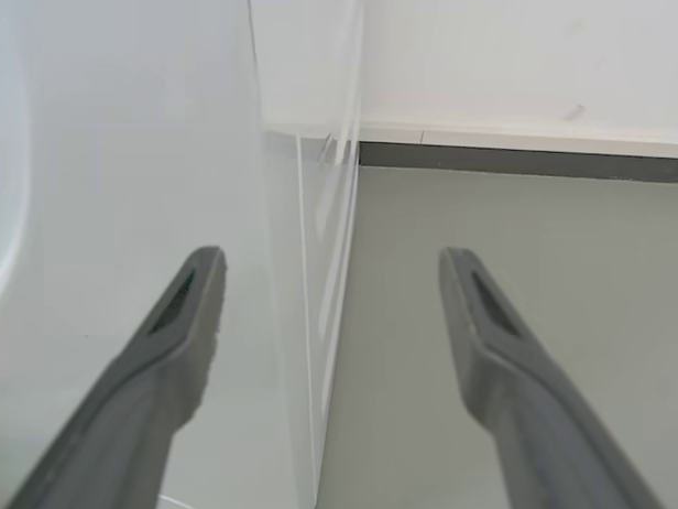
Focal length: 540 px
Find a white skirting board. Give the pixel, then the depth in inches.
[590, 141], 30 inches
